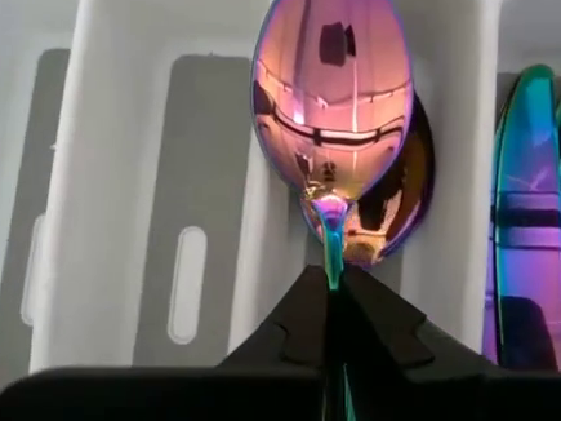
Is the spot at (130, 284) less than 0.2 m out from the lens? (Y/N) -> Y
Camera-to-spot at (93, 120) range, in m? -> 0.128 m
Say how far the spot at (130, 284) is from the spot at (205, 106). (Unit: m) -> 0.071 m
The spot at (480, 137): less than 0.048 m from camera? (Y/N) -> N
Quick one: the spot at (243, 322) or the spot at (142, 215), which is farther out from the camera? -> the spot at (142, 215)
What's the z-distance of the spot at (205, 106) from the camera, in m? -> 0.159 m
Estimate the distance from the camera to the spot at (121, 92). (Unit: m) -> 0.139 m
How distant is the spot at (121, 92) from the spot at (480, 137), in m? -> 0.112 m
